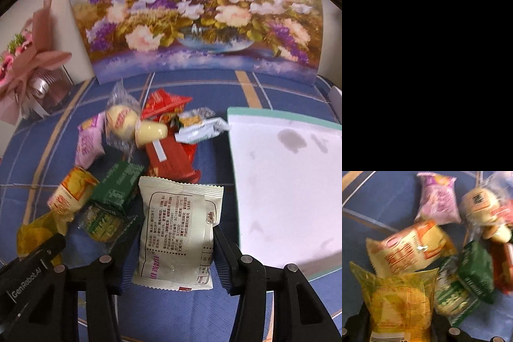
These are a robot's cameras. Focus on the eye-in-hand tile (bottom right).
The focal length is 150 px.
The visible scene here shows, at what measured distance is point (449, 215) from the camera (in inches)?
8.05

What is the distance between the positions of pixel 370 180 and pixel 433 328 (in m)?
0.251

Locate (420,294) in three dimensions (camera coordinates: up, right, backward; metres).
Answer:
(-0.023, -0.004, -0.088)

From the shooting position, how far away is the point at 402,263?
0.160 meters

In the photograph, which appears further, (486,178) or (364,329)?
(486,178)

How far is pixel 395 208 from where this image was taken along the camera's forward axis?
0.718ft

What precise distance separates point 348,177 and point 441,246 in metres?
0.209

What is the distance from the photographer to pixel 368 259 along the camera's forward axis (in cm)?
18.1

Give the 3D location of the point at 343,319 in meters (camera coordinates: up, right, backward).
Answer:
(-0.075, -0.096, -0.147)

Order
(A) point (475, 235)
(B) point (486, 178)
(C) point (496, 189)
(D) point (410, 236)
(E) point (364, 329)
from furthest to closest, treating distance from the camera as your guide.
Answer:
(B) point (486, 178) → (A) point (475, 235) → (C) point (496, 189) → (D) point (410, 236) → (E) point (364, 329)

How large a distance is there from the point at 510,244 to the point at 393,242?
19.3cm

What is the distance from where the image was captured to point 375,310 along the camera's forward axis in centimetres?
7.9

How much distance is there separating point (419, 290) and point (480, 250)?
0.142m

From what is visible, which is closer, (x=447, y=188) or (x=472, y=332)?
(x=472, y=332)

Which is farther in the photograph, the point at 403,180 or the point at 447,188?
the point at 403,180

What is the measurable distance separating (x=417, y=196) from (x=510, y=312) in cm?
24.4

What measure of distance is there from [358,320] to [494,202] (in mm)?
216

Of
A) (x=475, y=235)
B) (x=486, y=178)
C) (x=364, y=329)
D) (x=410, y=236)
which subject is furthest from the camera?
(x=486, y=178)

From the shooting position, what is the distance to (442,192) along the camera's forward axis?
209 millimetres

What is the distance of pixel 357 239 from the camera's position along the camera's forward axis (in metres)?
0.186

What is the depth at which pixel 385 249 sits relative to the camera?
0.511ft

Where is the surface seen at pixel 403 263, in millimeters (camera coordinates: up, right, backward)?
(-8, -26, -160)

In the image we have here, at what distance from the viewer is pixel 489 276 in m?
0.173
